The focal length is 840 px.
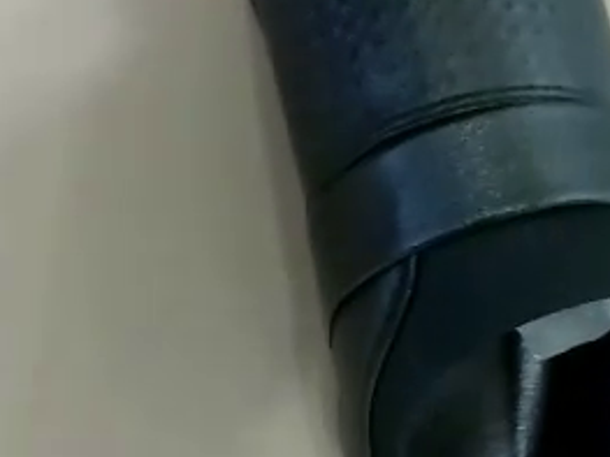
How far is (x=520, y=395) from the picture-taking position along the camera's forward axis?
179 mm

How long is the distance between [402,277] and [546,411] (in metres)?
0.055

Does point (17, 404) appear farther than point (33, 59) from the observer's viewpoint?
Yes

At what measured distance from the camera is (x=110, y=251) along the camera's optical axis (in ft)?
0.753

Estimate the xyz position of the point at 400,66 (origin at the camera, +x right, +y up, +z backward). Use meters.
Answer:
(0.019, 0.032, -0.163)

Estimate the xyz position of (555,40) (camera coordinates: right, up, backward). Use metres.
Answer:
(0.051, 0.039, -0.164)

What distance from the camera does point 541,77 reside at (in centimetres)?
16.0

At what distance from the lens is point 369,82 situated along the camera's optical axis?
0.544 ft

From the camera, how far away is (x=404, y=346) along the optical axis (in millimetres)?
155

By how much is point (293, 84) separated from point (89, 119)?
64 mm

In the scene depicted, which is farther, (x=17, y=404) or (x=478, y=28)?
(x=17, y=404)

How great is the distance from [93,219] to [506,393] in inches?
4.67

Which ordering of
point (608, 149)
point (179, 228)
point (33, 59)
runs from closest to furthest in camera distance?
point (608, 149)
point (33, 59)
point (179, 228)

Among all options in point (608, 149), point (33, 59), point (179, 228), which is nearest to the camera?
point (608, 149)

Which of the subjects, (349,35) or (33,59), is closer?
(349,35)

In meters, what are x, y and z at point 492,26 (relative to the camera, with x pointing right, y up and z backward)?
(0.037, 0.040, -0.162)

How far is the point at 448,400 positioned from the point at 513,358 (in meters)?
0.017

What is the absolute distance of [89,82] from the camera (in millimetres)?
215

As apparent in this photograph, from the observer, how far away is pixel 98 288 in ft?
0.759

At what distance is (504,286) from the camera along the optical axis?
149mm

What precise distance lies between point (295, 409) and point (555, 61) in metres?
0.140

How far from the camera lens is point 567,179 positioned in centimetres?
15.2
